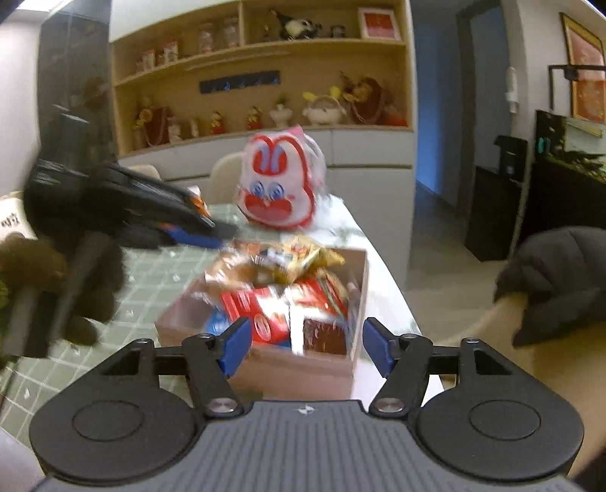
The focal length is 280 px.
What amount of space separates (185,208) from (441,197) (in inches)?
132.38

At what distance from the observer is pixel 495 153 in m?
1.998

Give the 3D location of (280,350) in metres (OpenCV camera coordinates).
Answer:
(-0.021, 0.076, 0.216)

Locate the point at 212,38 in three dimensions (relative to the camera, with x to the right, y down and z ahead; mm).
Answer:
(-537, -1246, 1195)

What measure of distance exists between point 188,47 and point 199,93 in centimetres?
32.7

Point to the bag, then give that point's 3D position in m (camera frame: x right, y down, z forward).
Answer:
(303, 257), at (-0.004, 0.003, 0.350)

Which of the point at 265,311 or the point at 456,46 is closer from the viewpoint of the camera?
the point at 265,311

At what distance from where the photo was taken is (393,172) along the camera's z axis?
1.333 meters

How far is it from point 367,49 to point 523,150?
1.310 metres

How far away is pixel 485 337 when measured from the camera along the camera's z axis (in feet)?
1.589

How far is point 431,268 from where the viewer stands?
1889mm

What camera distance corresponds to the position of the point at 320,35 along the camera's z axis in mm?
1191

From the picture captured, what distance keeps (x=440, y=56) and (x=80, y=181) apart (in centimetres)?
327.1

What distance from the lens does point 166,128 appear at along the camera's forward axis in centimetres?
143.6

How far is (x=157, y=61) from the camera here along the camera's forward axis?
1.248 metres

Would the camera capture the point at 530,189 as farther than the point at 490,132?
No

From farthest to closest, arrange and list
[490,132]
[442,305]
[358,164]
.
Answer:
[490,132] → [442,305] → [358,164]

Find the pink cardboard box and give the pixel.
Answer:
(356, 302)

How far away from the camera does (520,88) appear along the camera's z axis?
52.47 inches
